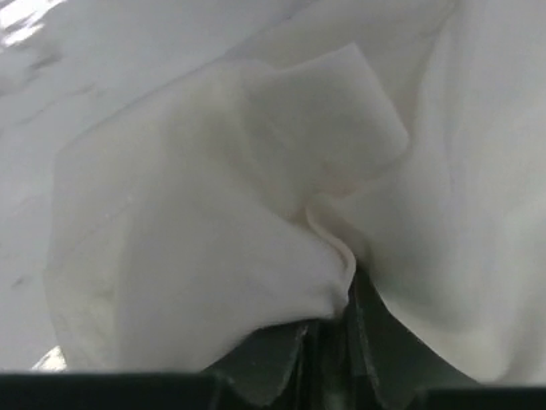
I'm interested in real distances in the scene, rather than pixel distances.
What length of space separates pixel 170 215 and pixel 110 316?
32 mm

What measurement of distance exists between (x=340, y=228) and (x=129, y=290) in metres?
0.058

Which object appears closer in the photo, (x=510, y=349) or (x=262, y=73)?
(x=262, y=73)

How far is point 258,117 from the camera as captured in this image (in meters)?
0.136

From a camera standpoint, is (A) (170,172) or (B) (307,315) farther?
(A) (170,172)

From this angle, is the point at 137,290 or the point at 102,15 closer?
the point at 102,15

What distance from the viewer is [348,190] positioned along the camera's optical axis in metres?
0.146

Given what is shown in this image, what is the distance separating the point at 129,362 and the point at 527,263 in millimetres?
132

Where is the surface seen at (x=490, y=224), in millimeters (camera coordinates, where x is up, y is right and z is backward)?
(-6, 71, -164)

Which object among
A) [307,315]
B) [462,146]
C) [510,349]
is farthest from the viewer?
[510,349]

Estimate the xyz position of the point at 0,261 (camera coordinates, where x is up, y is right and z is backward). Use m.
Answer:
(-0.014, -0.065, -0.133)

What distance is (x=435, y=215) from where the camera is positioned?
6.07 inches

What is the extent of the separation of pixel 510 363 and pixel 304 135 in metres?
0.123

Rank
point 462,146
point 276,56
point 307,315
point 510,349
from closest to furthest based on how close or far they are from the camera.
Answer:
point 307,315 < point 276,56 < point 462,146 < point 510,349

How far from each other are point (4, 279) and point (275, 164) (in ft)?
0.235

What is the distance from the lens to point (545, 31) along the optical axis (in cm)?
14.5

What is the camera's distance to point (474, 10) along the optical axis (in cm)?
13.9

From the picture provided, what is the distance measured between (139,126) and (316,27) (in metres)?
0.049

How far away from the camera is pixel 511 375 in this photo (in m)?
0.189

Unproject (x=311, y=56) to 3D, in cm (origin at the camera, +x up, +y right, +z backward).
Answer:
(3.7, 1.0, -13.3)

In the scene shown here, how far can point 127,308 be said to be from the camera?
0.143m

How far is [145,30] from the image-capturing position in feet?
0.405

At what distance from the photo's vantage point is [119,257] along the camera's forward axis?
0.459 feet
